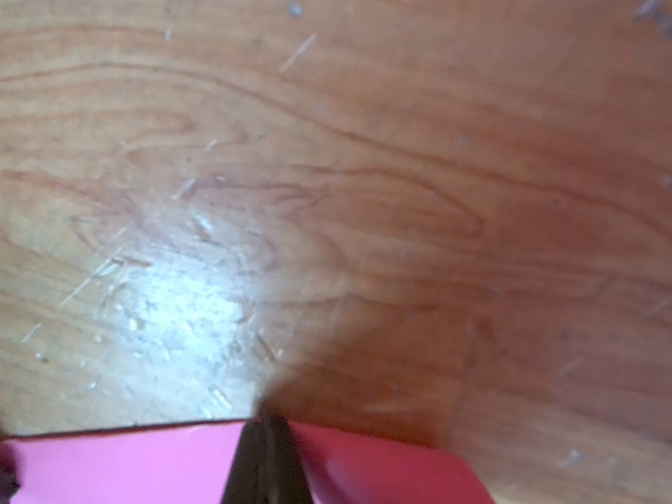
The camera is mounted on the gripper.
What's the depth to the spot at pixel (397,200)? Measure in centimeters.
around 7.9 cm
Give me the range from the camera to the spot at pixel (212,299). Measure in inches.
around 3.5 in
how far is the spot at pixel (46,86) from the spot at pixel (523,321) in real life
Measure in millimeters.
around 104 mm
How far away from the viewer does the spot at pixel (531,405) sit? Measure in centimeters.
around 9.2 cm
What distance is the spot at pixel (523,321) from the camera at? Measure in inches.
around 3.4 in
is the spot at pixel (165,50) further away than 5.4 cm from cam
yes
